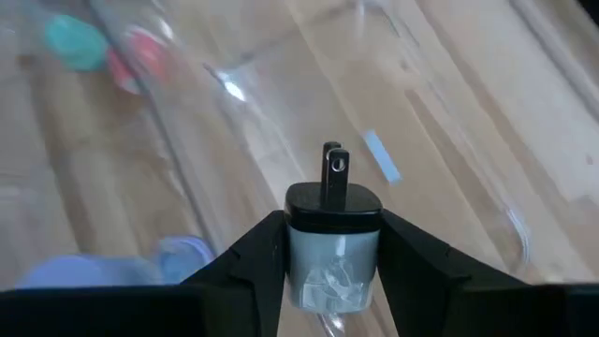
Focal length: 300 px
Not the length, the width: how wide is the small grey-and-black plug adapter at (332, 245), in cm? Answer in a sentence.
In reality, the small grey-and-black plug adapter at (332, 245) is 2.7 centimeters wide.
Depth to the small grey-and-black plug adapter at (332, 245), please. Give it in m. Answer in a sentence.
From where the picture was taken, the small grey-and-black plug adapter at (332, 245) is about 0.088 meters away.
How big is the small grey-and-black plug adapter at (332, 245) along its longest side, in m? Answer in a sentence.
The longest side of the small grey-and-black plug adapter at (332, 245) is approximately 0.053 meters.
